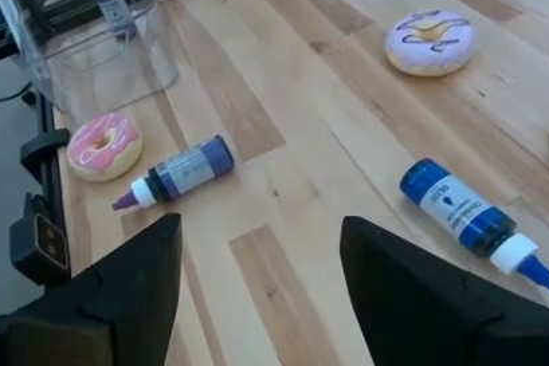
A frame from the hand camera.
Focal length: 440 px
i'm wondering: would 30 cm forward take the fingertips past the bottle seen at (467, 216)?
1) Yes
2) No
1
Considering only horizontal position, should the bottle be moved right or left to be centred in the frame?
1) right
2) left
2
